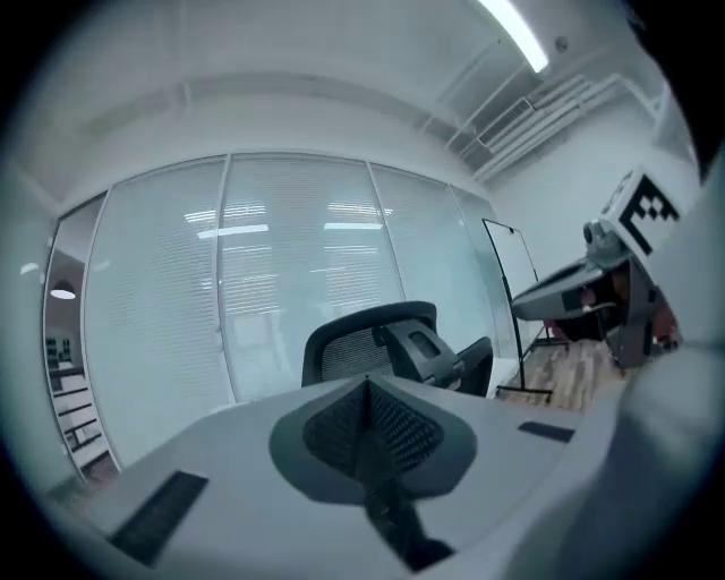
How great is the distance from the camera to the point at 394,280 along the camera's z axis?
1.12m

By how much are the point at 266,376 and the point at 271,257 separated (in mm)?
614

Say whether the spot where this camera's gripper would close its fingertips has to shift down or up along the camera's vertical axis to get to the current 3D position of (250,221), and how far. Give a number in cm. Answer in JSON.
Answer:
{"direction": "up", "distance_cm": 44.6}

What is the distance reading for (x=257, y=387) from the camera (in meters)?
0.69

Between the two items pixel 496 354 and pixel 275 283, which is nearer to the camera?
pixel 275 283

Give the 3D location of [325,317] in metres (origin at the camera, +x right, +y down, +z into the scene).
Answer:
(-0.200, 0.149, 0.900)

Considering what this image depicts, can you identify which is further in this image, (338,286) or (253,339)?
(338,286)

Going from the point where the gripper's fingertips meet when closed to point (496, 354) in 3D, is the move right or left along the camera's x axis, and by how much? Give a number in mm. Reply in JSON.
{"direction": "right", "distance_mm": 1385}

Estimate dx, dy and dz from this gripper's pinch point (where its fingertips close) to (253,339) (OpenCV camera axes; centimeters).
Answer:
(-54.4, 18.8, 62.7)

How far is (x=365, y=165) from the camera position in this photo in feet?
4.10

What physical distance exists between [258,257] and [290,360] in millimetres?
564

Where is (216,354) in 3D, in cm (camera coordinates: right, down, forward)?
(-69.9, 30.7, 64.4)

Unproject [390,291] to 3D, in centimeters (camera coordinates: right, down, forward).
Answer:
(17.6, 1.0, 109.0)

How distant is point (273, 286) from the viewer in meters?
0.83

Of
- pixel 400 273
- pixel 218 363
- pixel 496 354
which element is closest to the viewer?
pixel 218 363

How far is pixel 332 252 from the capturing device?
0.99 metres

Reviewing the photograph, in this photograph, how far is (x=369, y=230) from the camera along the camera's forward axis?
1125 mm

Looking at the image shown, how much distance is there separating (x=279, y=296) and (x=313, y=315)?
0.667ft

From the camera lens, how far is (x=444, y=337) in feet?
3.93

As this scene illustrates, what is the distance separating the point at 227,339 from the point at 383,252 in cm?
103.9

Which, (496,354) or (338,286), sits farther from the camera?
(496,354)

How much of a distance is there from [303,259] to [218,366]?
0.70 m

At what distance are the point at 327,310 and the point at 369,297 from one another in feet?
0.88

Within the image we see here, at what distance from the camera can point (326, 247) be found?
3.228 ft

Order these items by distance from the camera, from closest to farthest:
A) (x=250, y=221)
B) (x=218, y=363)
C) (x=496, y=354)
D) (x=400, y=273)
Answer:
(x=218, y=363), (x=250, y=221), (x=400, y=273), (x=496, y=354)

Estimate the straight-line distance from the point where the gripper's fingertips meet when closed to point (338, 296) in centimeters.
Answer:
85.5

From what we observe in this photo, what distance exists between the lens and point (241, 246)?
0.80 m
